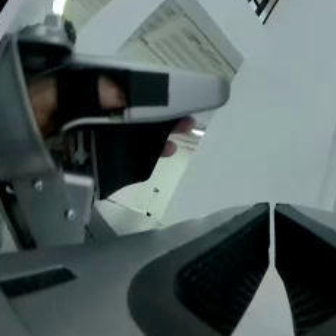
By what amount is point column 215, row 28 deeper than point column 140, row 81 (m)? No need to be exact.
about 1.4 m
which one is more distant point column 80, row 134 or point column 299, row 112
point column 299, row 112
Quick one: depth of point column 260, row 57 (m)? No need to be exact.
about 1.5 m
please estimate depth for point column 278, row 2
I need it in m. No need to be exact.
about 1.7 m
I need to know: is point column 278, row 54 over 2 m from the camera?
no
